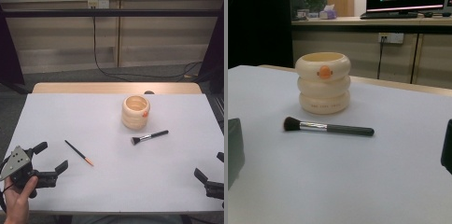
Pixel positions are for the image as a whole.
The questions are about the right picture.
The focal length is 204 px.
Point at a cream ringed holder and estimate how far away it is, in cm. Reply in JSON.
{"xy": [323, 82], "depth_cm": 35.1}
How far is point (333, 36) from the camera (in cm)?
166.6
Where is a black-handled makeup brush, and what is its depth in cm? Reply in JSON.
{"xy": [327, 127], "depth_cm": 32.8}
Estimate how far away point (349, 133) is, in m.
0.321
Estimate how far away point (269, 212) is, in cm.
20.7
